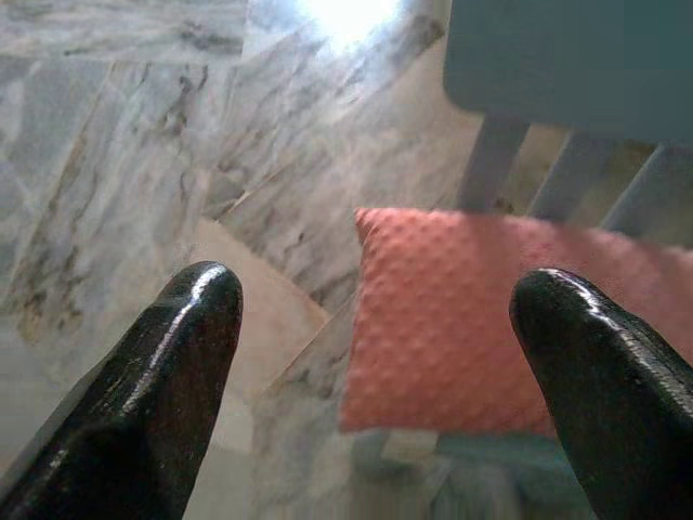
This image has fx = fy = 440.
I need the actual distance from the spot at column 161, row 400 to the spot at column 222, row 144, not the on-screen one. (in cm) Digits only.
102.7
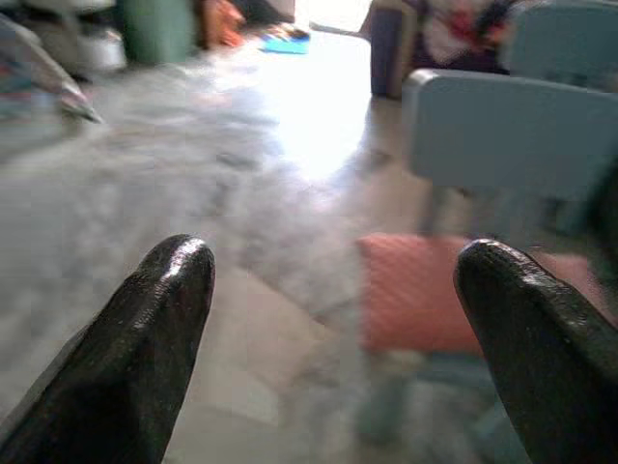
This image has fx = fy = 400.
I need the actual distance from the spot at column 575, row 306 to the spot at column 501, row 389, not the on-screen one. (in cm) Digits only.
2.4
